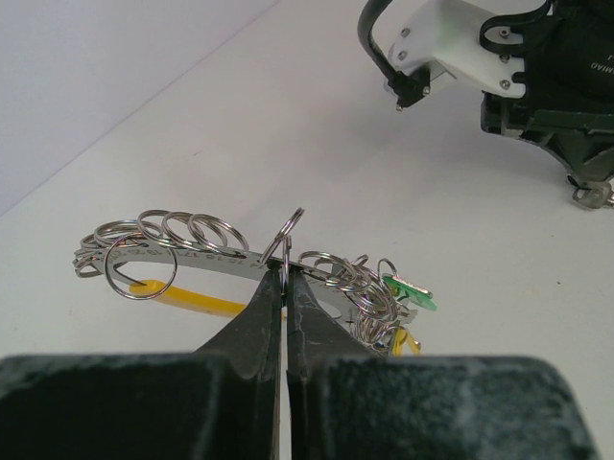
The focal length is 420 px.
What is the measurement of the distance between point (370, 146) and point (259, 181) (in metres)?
0.117

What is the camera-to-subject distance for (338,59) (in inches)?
19.63

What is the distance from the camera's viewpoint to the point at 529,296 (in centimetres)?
28.1

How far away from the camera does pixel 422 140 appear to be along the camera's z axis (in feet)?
1.269

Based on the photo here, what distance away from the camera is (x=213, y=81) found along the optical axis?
1.838 ft

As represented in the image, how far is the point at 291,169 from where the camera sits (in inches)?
16.61

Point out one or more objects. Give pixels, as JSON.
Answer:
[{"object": "green tag", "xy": [408, 290]}, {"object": "small split ring", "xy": [286, 231]}, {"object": "yellow band", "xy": [189, 296]}, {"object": "keyring", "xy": [170, 253]}]

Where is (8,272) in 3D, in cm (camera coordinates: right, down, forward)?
(-35.9, 5.1, 47.9)

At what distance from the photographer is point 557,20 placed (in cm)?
20.8

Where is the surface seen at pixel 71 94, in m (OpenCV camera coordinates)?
(-0.305, -0.175, 0.521)

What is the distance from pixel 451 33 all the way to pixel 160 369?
0.778 feet

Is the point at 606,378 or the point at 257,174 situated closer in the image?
the point at 606,378

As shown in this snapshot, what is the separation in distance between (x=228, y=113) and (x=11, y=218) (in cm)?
32.9

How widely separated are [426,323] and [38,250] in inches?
17.76

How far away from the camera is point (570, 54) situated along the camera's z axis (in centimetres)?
20.6

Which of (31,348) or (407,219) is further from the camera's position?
(31,348)

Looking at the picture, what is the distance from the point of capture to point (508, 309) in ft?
0.922

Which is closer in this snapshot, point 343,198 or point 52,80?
point 343,198
